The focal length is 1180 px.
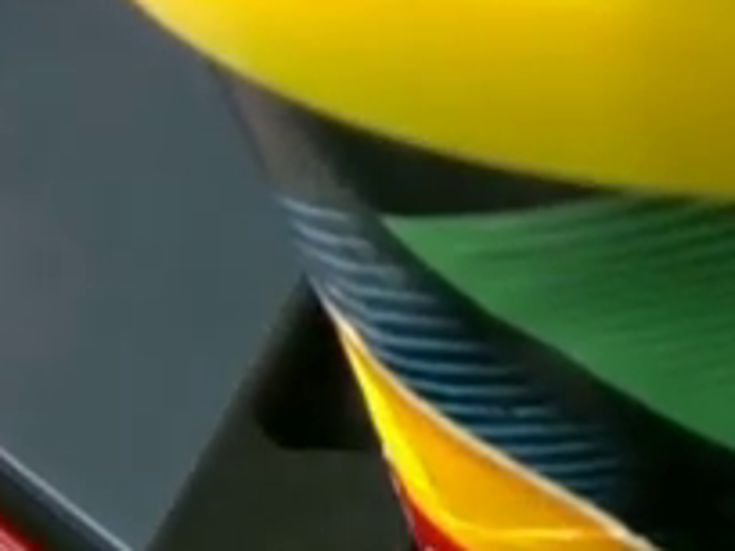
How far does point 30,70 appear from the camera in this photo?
347 millimetres

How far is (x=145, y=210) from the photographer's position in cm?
30.9

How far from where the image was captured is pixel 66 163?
323 millimetres

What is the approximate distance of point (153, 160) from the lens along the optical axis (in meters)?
0.318

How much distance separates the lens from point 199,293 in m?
0.290

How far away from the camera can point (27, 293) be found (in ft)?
0.983

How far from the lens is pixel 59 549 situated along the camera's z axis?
0.867 feet

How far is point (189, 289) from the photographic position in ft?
0.956
